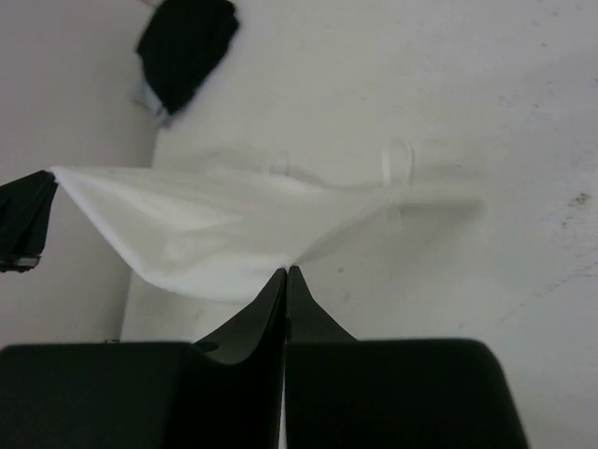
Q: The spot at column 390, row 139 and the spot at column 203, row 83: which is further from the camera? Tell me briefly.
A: Probably the spot at column 203, row 83.
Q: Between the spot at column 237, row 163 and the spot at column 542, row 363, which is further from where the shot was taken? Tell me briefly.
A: It would be the spot at column 237, row 163.
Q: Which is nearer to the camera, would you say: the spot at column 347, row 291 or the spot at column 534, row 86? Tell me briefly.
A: The closer one is the spot at column 534, row 86.
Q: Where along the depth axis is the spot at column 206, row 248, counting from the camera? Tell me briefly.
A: Approximately 23.8 cm.
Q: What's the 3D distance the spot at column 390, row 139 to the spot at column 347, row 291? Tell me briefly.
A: Somewhere around 14.9 cm.
